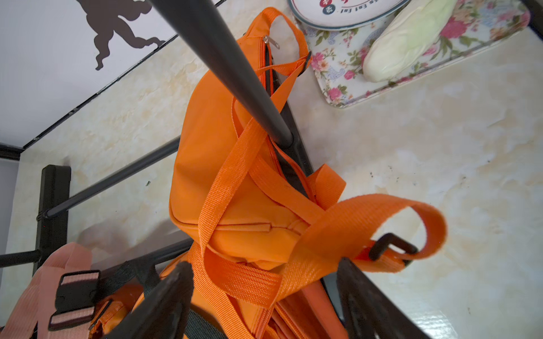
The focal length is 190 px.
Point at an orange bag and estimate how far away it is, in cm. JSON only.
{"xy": [272, 238], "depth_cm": 16.0}
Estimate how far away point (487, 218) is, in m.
0.20
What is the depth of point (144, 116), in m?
0.43
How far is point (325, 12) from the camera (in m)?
0.31
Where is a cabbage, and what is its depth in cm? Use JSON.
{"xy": [411, 32], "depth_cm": 22.6}
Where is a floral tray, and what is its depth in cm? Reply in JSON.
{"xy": [483, 21], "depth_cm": 23.1}
